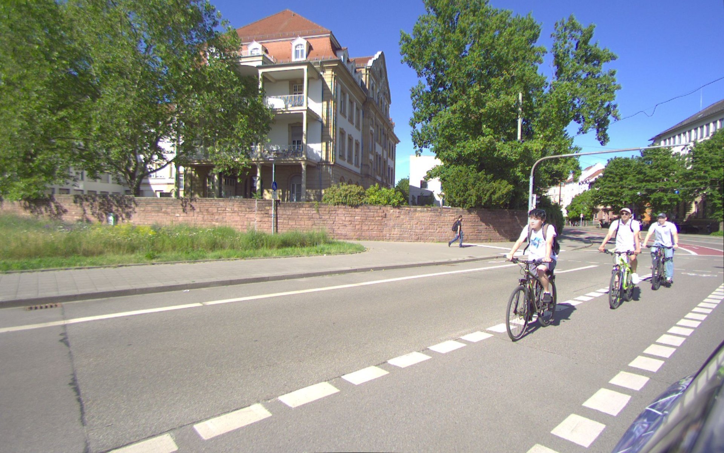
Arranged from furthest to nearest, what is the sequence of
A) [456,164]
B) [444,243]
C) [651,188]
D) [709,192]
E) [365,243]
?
[651,188], [709,192], [456,164], [444,243], [365,243]

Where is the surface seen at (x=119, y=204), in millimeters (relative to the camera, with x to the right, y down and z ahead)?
(-16403, -1150, 25803)

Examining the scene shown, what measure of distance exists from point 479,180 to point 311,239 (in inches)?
556

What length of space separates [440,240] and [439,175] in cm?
601

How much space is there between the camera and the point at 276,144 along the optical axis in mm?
36875

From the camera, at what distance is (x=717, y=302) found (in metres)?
7.42

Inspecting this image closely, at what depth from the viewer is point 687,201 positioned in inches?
2757

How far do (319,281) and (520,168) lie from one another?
2019 centimetres

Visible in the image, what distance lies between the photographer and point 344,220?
23.4m

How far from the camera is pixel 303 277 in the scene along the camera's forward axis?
33.5 feet

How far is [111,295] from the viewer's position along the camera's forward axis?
292 inches

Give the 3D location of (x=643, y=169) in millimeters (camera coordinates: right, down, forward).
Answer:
(52226, -9261, 68282)

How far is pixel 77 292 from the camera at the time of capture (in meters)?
7.10

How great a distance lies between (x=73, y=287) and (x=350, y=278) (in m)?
6.10

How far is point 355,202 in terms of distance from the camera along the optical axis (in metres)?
23.3

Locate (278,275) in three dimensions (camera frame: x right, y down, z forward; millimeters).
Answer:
(-2062, 1347, 9870)

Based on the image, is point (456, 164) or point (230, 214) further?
point (456, 164)

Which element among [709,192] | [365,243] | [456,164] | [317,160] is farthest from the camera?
[709,192]

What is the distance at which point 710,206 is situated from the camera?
6429 cm

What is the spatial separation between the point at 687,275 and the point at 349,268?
10154 mm

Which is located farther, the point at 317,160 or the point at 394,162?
the point at 394,162

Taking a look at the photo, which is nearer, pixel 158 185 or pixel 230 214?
pixel 230 214

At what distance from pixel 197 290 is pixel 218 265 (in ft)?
8.47
